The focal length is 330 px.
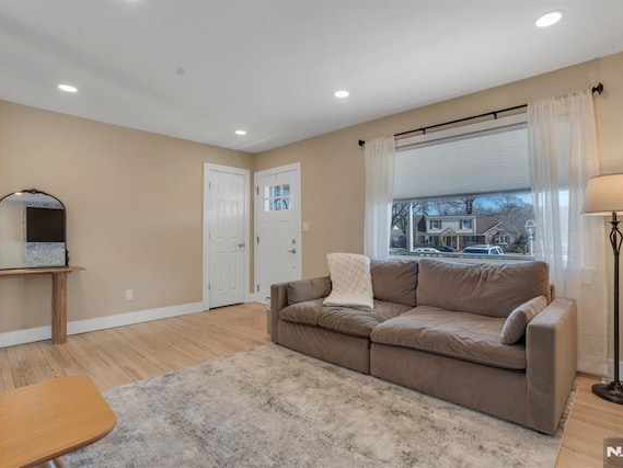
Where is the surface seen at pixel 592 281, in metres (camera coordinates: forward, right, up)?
(2.42, 2.16, -0.36)

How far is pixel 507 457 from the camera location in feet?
5.20

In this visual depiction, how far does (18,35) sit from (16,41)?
9cm

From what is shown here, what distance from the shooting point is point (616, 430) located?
1770 mm

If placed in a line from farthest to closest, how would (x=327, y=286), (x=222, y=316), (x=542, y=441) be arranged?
(x=222, y=316)
(x=327, y=286)
(x=542, y=441)

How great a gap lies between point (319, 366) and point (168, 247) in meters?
2.83

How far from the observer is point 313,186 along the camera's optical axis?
4.48m

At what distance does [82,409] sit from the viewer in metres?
1.36

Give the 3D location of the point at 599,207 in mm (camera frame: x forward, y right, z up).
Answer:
(2069, 1887, 172)

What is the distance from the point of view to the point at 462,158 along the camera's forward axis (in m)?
3.14

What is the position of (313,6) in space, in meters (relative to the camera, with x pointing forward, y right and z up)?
(1.94, 0.02, 1.35)

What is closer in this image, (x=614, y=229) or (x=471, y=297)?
(x=614, y=229)

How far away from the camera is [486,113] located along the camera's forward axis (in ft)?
9.67

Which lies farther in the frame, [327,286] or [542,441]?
[327,286]

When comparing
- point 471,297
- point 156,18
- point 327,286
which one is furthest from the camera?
point 327,286

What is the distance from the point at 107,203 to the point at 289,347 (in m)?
2.80

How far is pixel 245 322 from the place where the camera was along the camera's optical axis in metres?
4.15

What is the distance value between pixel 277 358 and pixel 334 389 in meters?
0.75

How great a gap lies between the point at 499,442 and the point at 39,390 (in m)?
2.28

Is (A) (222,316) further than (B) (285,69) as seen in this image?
Yes

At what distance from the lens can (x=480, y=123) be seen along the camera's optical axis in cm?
299

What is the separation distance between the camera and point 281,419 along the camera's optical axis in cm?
196

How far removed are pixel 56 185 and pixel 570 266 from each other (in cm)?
503
